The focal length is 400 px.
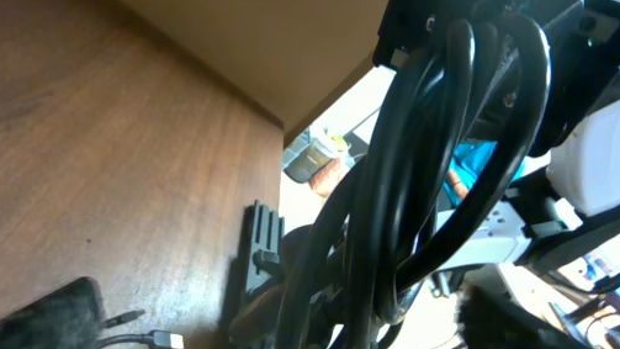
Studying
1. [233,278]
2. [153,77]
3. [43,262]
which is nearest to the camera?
[43,262]

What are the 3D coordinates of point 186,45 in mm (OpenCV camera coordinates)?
(-266, -279, 840)

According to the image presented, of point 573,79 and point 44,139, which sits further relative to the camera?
point 44,139

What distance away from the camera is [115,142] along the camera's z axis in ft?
1.735

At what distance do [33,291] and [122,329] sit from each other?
87 mm

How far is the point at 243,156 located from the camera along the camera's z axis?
2.412 feet

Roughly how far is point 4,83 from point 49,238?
0.221 meters

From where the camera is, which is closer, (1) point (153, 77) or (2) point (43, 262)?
(2) point (43, 262)

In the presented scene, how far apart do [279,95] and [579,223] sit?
638 millimetres

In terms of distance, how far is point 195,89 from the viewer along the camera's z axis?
2.517ft

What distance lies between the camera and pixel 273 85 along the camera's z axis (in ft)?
2.941

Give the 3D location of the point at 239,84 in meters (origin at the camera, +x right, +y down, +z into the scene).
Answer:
(-0.160, -0.204, 0.893)

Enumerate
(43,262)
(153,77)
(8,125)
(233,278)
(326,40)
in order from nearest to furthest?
(43,262) < (8,125) < (233,278) < (153,77) < (326,40)

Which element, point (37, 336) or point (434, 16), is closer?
point (37, 336)

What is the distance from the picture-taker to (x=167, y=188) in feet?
1.782

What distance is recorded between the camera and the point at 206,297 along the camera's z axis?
475 mm

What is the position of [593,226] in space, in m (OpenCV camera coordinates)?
(0.290, 0.053, 0.424)

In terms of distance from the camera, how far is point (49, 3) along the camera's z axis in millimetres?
619

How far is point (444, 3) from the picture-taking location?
0.578 feet

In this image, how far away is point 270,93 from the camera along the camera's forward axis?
0.906 meters

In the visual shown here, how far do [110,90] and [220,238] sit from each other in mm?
282

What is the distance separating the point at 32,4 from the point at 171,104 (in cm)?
25.5

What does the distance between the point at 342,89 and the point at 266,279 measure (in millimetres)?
504
